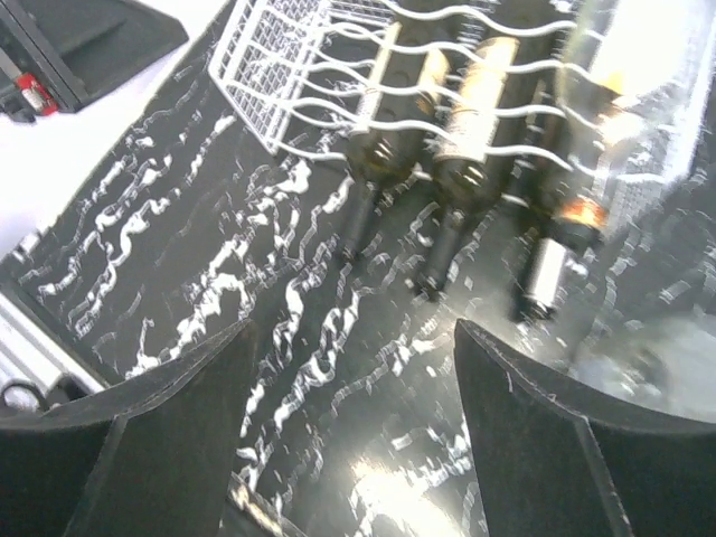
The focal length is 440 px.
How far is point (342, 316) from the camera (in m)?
0.45
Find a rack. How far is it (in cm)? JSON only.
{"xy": [307, 27], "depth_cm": 54.1}
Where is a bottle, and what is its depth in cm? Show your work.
Pixel: (382, 157)
Edge pixels: (356, 123), (422, 145)
Size in the image = sqrt((422 - 356)^2 + (145 - 123)^2) = 70 px
Physical size ≈ 6.6 cm
Distance from the camera = focal length * physical size / size in the image = 440 * 6.6 / 70 = 41.5 cm
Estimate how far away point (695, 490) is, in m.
0.05
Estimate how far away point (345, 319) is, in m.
0.45
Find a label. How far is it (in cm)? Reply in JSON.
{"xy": [473, 122], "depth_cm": 38.8}
